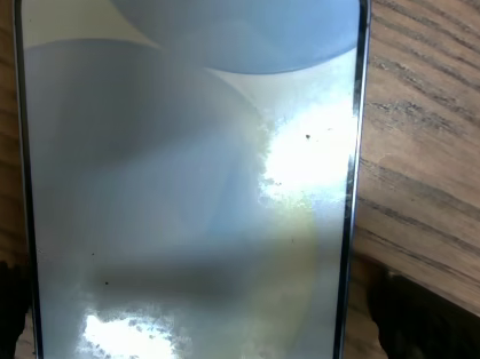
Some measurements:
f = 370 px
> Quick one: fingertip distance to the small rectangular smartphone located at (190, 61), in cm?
5.7
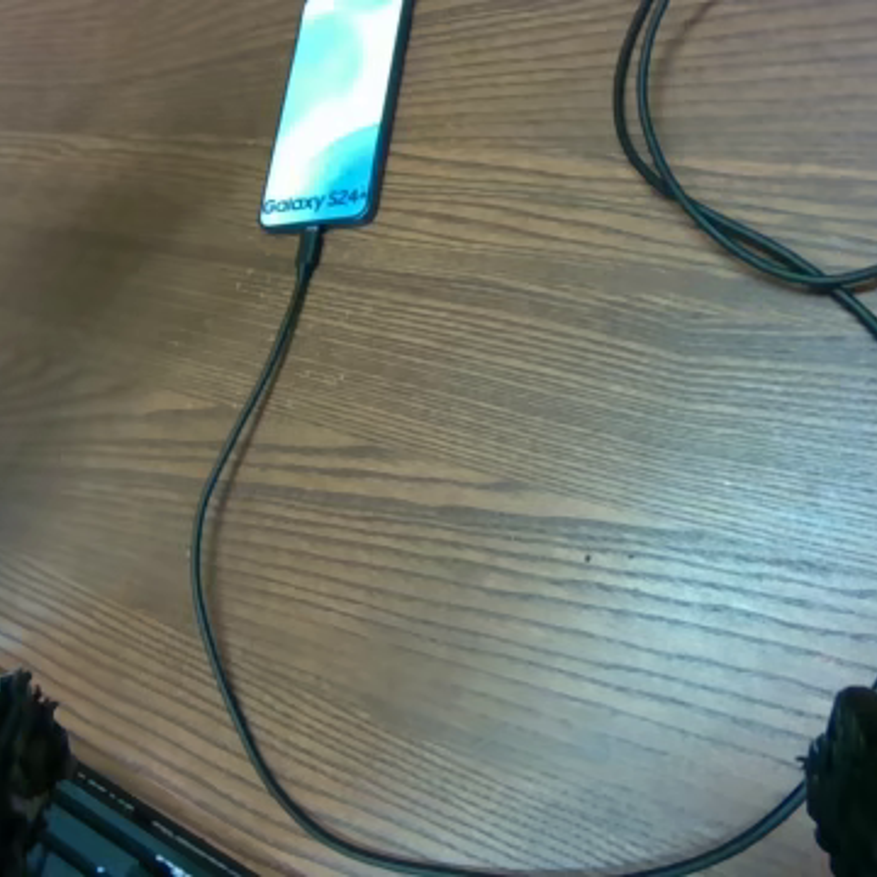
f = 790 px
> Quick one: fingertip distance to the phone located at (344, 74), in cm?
43.6
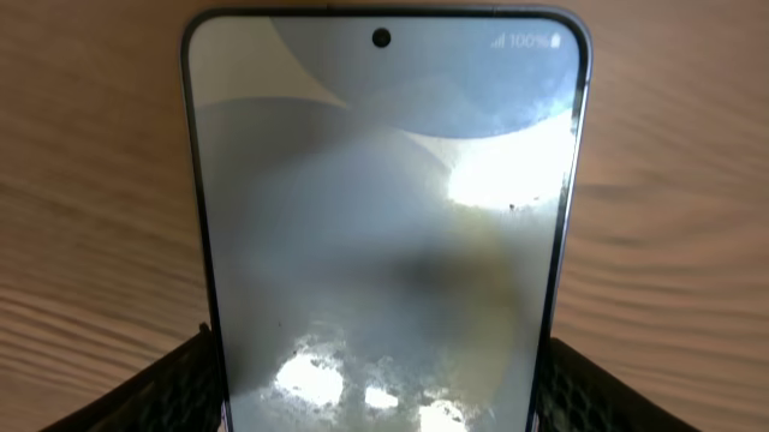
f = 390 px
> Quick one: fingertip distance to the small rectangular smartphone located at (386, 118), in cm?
5.7
